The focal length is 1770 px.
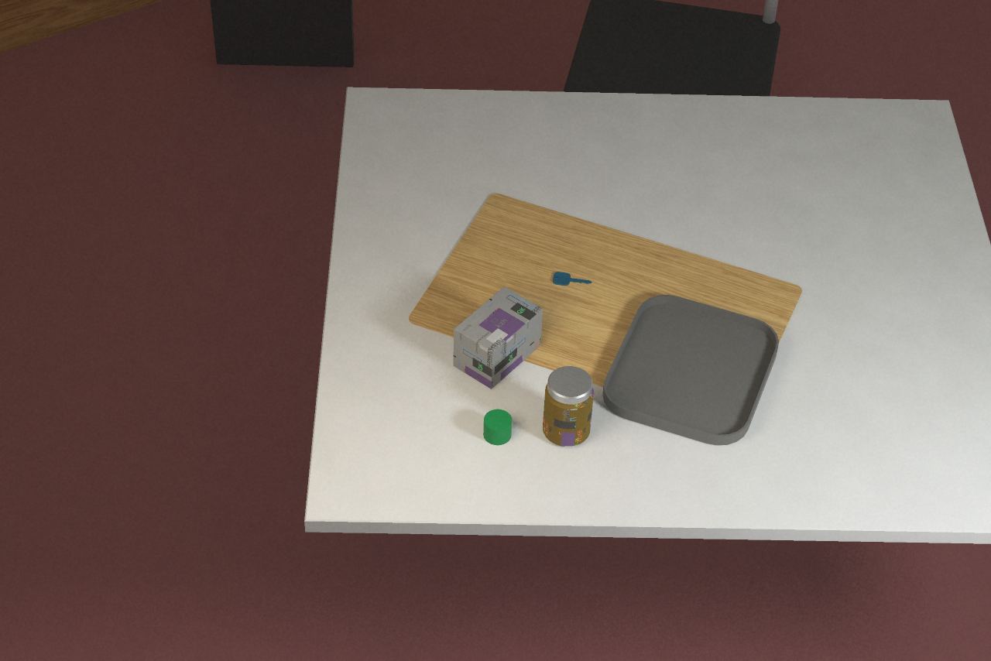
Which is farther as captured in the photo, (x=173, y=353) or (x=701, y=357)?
(x=173, y=353)

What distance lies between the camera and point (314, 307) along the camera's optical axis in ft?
13.075

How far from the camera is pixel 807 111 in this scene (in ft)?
9.948

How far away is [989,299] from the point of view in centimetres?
271.6

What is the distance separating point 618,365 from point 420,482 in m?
0.361

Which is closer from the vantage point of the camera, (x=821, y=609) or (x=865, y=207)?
(x=865, y=207)

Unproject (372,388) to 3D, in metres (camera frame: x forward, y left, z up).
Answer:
(2.550, 0.177, -0.084)

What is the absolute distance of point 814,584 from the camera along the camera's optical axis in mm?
3479

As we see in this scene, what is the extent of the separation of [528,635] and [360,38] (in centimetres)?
194.9

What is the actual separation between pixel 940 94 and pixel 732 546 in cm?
163.9

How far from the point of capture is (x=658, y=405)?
99.79 inches

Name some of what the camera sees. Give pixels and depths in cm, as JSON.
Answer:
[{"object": "box", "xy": [497, 337], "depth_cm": 251.6}, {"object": "jar", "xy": [567, 406], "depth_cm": 241.9}]

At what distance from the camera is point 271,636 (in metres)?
3.359

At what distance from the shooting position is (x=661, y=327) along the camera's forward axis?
2.647 m

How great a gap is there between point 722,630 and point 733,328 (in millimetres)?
950

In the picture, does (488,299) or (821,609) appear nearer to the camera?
(488,299)

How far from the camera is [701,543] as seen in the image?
3.543 m

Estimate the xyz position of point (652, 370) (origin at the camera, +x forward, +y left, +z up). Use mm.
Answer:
(2584, -229, -58)
